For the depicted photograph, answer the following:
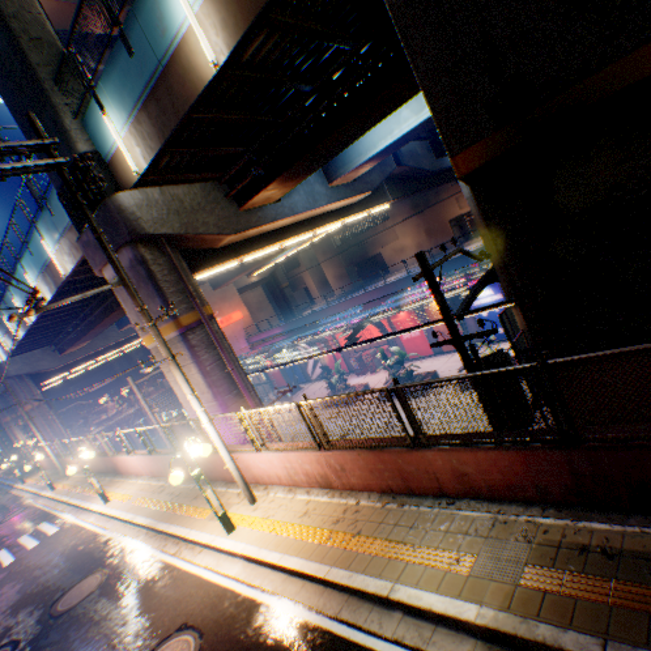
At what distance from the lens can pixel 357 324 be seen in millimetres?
23228

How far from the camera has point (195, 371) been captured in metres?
14.9

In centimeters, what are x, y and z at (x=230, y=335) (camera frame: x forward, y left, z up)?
(5070, 1100, -120)

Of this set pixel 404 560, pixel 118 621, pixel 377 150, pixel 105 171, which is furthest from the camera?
pixel 377 150

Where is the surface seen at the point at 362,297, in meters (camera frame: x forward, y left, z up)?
(37.22, -3.46, 2.49)

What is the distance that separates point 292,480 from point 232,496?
2485 mm

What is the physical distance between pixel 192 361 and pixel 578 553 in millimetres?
12546

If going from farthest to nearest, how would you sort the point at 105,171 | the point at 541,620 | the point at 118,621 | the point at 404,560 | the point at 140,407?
the point at 140,407
the point at 105,171
the point at 118,621
the point at 404,560
the point at 541,620

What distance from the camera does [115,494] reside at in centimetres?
1758

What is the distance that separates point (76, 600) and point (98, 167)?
12.3m

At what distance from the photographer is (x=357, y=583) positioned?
623 cm

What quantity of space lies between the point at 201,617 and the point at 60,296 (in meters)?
21.7

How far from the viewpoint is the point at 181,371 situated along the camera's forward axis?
1015 centimetres

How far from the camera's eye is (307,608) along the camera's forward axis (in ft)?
21.6

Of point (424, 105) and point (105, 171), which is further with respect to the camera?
point (424, 105)

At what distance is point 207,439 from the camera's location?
12.3 meters

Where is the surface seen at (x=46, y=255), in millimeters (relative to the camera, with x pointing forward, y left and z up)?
(21128, 13121, 3296)

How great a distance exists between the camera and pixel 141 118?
12047 millimetres

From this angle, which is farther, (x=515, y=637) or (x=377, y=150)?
(x=377, y=150)

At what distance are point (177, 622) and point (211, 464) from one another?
531cm

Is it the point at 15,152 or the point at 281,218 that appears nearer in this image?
the point at 15,152

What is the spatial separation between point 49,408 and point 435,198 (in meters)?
45.8

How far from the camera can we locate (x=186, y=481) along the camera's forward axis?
14760 mm
